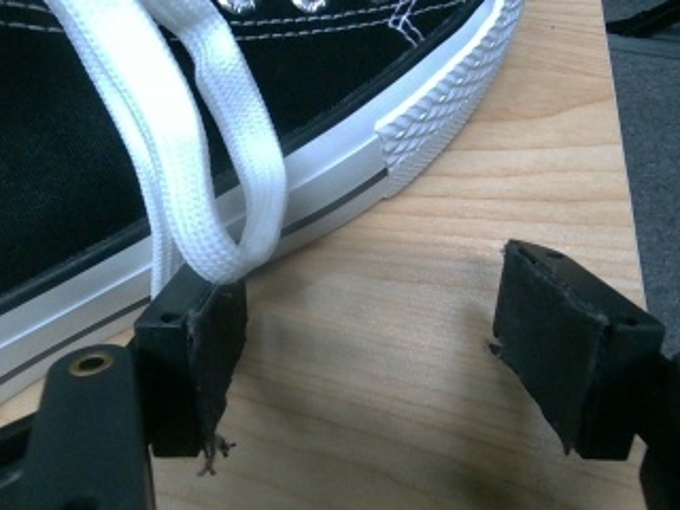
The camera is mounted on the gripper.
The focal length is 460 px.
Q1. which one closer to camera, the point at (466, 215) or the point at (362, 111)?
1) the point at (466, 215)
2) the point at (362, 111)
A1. 2) the point at (362, 111)

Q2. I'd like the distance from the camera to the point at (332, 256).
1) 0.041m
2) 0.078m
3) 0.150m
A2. 3) 0.150m

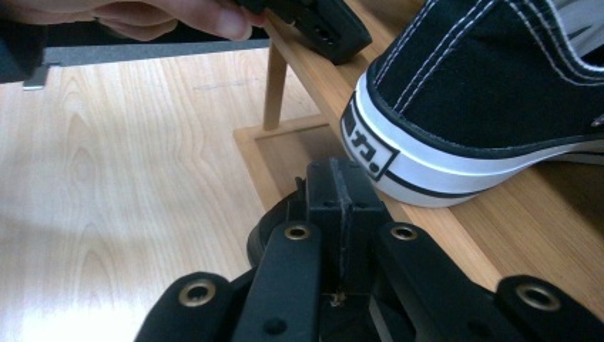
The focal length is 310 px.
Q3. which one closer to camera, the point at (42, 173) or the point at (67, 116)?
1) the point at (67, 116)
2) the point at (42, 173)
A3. 2) the point at (42, 173)

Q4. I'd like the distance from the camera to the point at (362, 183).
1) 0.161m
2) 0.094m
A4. 2) 0.094m

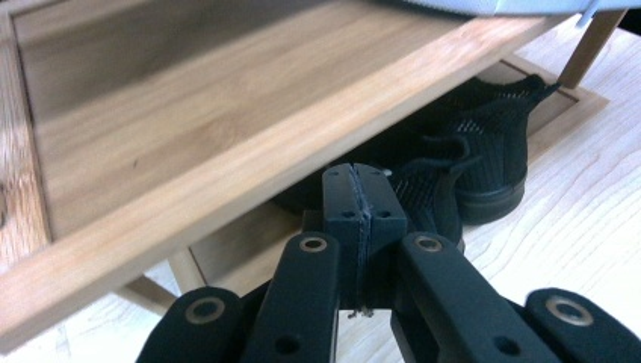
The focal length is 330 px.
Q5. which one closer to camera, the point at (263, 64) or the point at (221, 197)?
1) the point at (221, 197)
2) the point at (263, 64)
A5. 1) the point at (221, 197)

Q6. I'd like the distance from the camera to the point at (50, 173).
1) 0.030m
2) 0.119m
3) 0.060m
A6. 2) 0.119m

